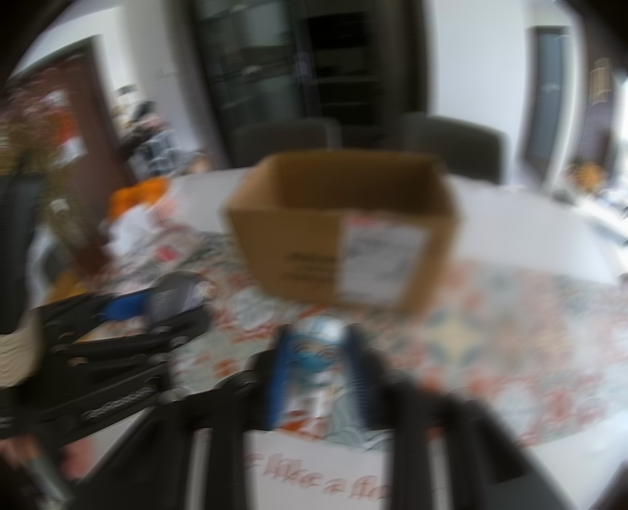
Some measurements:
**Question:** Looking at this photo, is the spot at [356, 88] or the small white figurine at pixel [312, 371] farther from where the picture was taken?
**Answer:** The spot at [356, 88].

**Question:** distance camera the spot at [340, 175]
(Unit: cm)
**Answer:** 32.8 cm.

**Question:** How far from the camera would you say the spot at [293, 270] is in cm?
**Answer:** 28.2 cm.

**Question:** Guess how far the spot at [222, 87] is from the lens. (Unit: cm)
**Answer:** 125.3 cm.

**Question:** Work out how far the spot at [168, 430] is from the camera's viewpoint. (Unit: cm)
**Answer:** 4.5 cm.

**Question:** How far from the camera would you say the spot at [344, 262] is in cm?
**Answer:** 25.0 cm.

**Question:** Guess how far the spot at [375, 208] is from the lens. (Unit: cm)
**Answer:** 35.7 cm.

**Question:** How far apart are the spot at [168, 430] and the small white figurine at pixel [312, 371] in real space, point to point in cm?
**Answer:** 6.7 cm.

